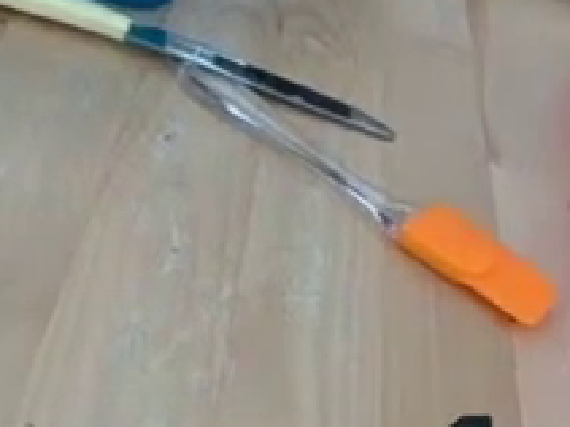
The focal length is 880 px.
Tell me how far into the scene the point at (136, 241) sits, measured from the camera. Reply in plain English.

The point at (136, 241) sits 28.6 cm from the camera.

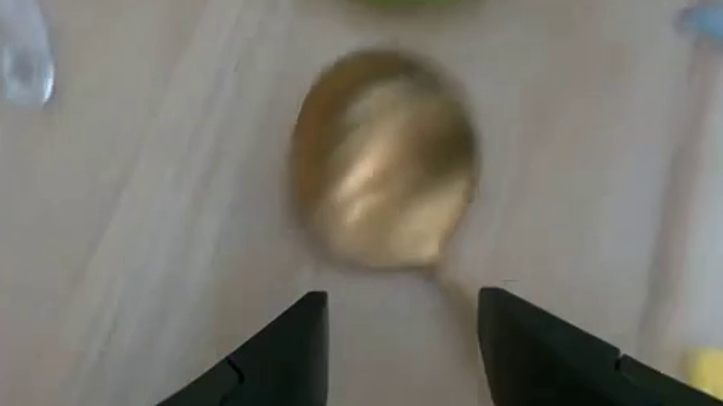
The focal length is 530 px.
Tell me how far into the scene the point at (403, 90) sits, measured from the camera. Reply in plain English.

The point at (403, 90) sits 14.6 cm from the camera.

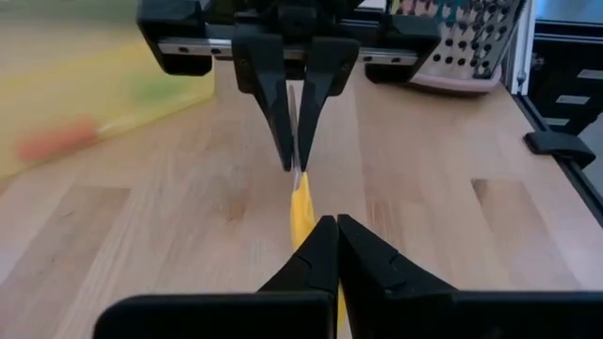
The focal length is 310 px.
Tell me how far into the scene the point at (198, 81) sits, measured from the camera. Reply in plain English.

The point at (198, 81) sits 31.8 cm from the camera.

